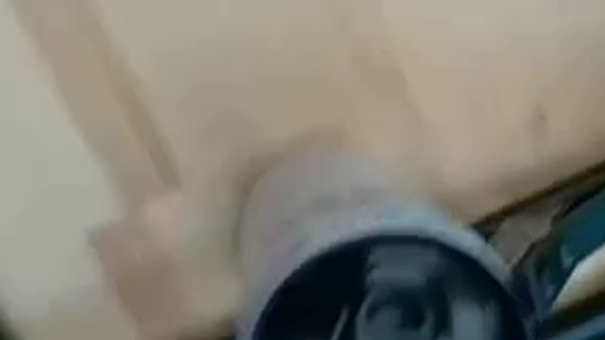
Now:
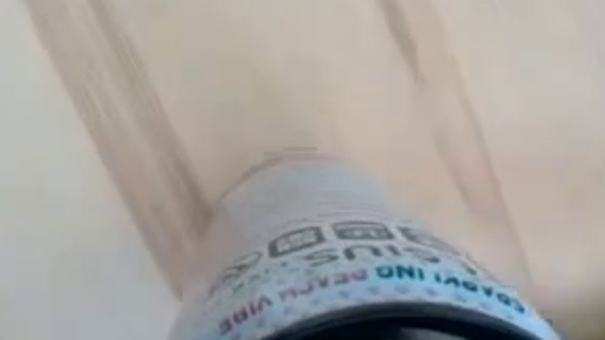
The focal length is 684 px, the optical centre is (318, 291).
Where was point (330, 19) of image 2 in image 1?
out of view
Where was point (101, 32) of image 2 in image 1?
out of view
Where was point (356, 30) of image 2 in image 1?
out of view
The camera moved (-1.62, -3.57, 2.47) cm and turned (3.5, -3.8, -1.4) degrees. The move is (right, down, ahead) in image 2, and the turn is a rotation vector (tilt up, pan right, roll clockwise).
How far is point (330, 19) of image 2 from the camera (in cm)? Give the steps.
Same point in image 1: out of view, so can't triangulate
Depth by eye ~ 24.1 cm
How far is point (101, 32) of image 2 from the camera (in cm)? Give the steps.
Same point in image 1: out of view, so can't triangulate
Depth by eye ~ 24.1 cm
